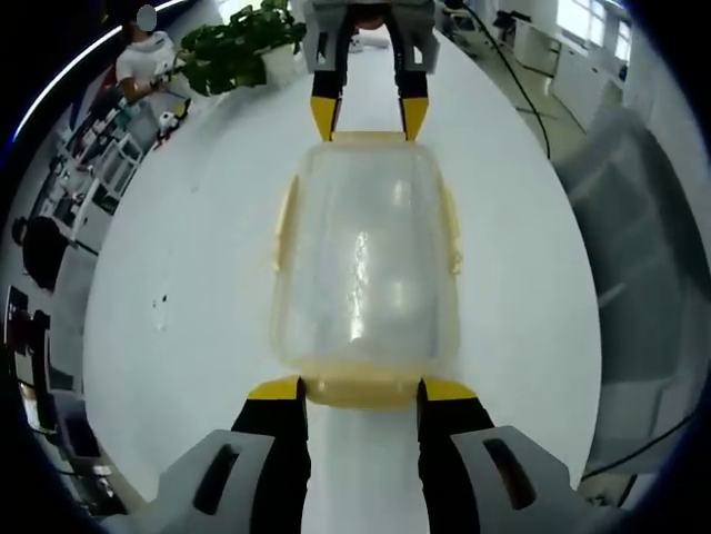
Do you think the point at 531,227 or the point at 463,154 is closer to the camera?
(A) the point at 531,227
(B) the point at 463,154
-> A
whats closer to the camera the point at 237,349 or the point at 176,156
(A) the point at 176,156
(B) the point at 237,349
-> B
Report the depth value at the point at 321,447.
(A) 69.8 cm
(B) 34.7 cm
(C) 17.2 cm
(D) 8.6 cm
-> C
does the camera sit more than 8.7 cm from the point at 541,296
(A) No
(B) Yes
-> B
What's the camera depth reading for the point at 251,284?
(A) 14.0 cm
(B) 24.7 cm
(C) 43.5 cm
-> B
